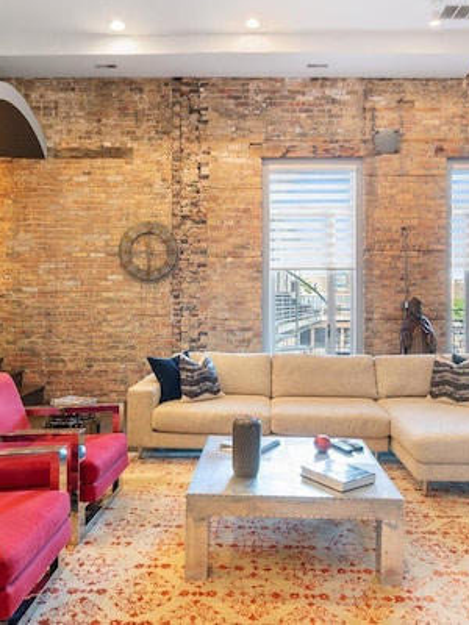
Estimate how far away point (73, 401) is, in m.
3.46
